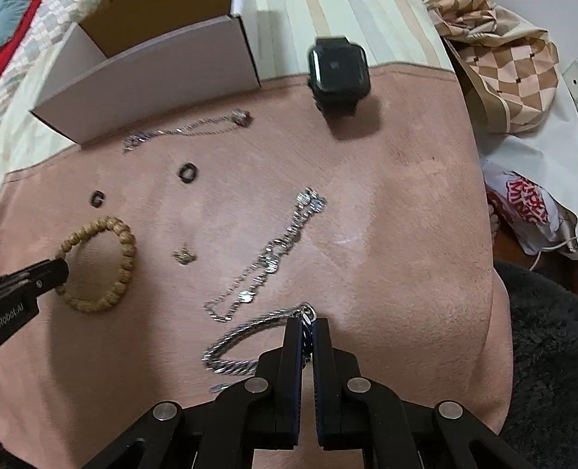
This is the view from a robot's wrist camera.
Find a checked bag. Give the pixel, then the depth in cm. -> (509, 65), 43.3 cm
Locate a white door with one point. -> I can't see the white door here.
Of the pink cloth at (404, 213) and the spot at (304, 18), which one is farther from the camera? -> The spot at (304, 18) sits farther back.
